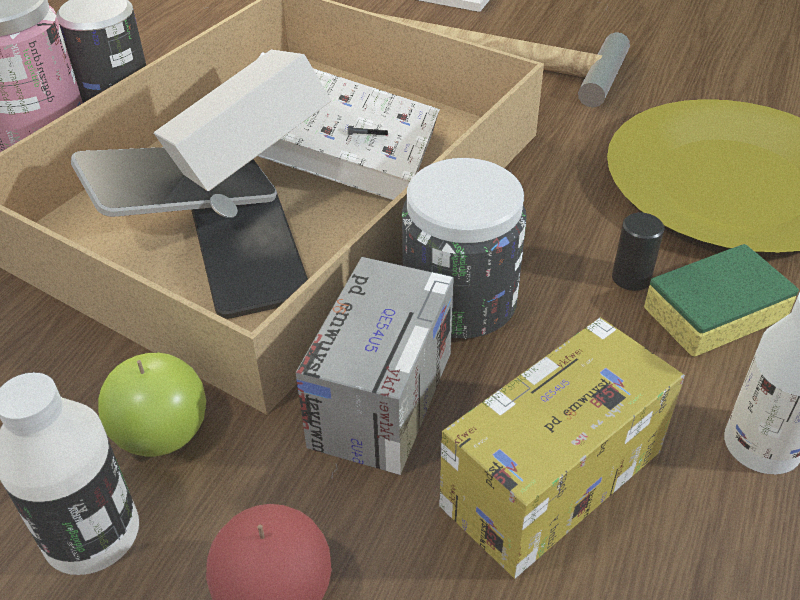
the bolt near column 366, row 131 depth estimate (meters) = 0.758
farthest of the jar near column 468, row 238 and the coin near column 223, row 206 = coin
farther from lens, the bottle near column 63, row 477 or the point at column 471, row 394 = point at column 471, row 394
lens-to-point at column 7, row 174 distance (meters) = 0.701
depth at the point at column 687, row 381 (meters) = 0.613
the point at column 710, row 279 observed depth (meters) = 0.642
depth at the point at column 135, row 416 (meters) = 0.532
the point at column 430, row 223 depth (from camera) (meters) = 0.577
